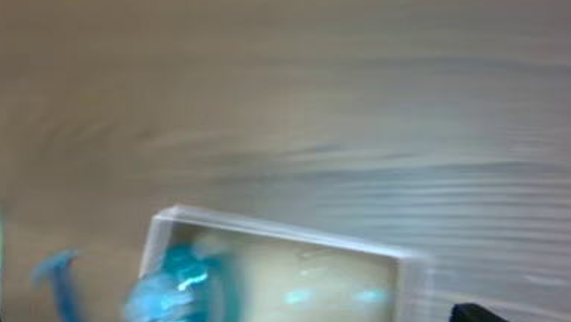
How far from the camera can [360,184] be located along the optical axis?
0.46m

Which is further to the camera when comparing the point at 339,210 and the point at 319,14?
the point at 319,14

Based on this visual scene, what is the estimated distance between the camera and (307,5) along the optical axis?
20.34 inches

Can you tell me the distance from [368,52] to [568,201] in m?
0.21

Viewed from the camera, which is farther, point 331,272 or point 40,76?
point 40,76

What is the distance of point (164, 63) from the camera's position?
0.52m

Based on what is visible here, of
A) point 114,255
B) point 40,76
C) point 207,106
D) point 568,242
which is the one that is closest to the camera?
point 568,242

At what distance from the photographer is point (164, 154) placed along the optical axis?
490 millimetres

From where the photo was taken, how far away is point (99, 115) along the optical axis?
1.676ft

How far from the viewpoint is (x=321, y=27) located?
1.665ft

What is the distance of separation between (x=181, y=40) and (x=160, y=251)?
0.843 feet

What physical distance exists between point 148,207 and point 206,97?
0.424ft

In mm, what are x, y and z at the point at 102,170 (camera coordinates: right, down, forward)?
(-195, 10, 493)

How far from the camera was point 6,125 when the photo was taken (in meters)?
0.52

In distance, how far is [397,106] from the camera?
0.48m

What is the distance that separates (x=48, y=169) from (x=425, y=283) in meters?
0.40

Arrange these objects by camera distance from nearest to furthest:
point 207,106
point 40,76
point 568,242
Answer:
point 568,242 < point 207,106 < point 40,76

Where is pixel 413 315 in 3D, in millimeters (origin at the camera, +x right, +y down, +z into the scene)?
(105, 129, 426)

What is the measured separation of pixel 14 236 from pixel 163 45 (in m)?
0.26

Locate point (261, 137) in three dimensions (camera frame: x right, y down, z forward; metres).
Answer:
(-0.025, -0.023, 0.482)

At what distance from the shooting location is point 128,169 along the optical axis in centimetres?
49.0

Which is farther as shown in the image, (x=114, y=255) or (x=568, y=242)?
(x=114, y=255)

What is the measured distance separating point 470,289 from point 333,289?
0.11 meters
